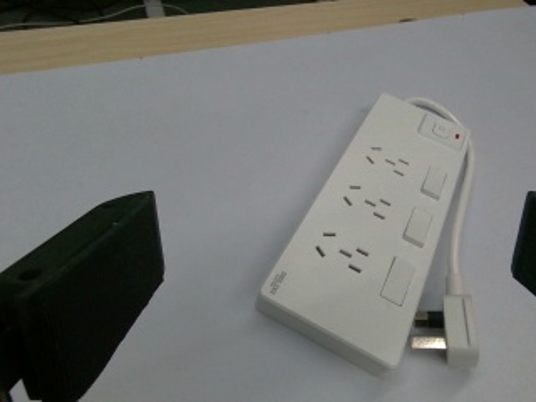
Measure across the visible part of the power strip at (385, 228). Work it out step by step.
Real span ≈ 8.4 cm
Endpoints: (319, 194), (434, 253)
Span in pixels = sqrt((434 - 319)^2 + (253 - 194)^2) = 129 px
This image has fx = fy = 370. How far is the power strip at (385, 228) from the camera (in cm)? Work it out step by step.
Distance = focal length * real span / span in pixels = 370 * 8.4 / 129 = 24.1 cm
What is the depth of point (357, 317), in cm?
20.3
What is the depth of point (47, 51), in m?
0.322
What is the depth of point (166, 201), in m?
0.254
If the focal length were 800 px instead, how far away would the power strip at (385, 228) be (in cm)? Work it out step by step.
Distance = focal length * real span / span in pixels = 800 * 8.4 / 129 = 52.1 cm
